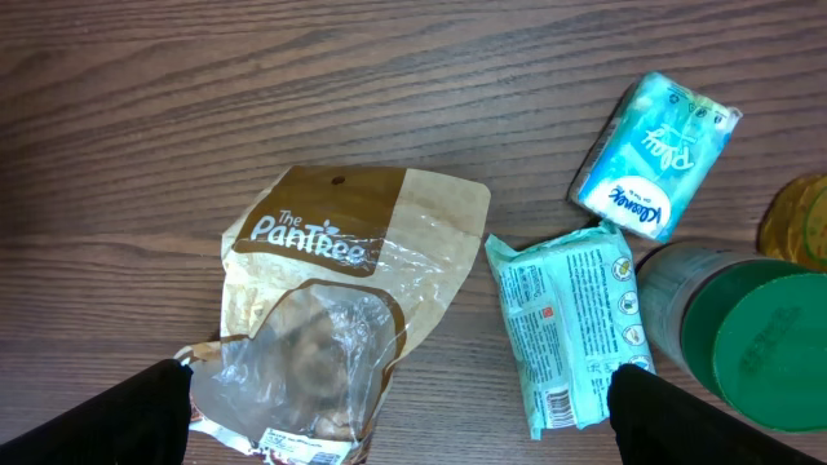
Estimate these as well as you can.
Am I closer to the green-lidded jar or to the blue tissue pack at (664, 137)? the green-lidded jar
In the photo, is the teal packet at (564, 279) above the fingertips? yes
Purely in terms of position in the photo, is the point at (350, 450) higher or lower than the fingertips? lower
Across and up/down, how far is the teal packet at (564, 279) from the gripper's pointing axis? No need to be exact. right: 0.08 m and down: 0.04 m
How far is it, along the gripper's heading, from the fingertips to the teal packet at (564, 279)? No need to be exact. 0.12 m
